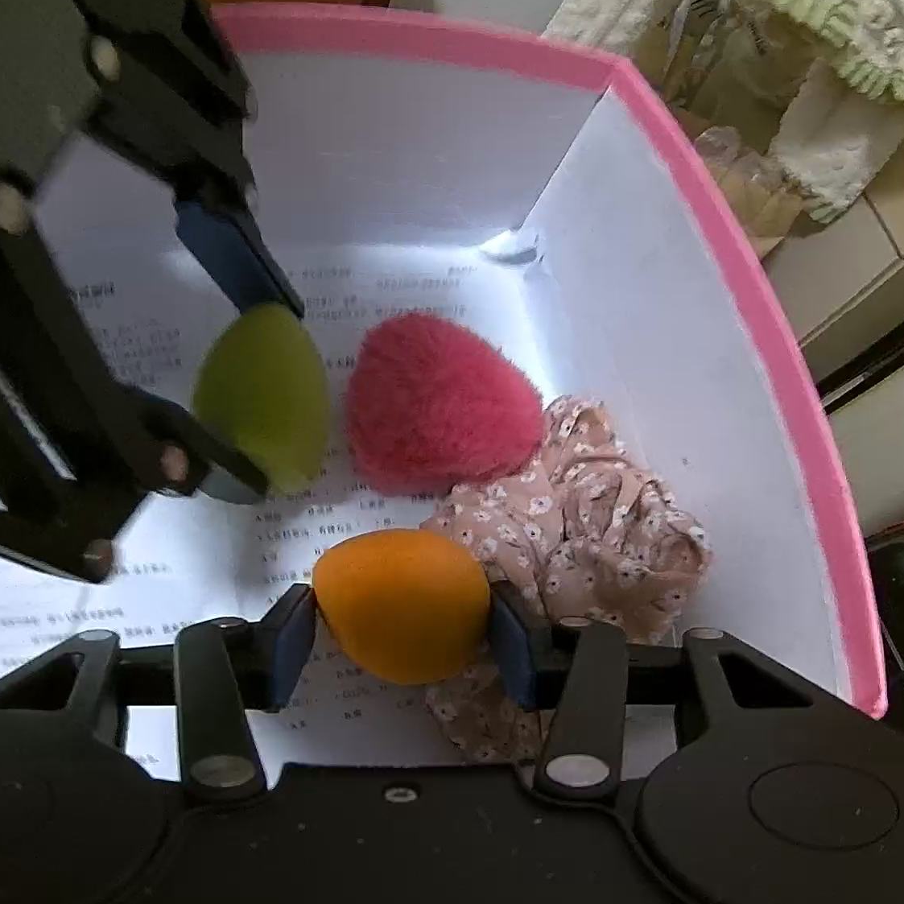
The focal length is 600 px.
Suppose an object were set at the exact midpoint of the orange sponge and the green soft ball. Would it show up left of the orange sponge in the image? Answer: Yes.
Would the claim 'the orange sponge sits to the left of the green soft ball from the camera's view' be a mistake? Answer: Yes.
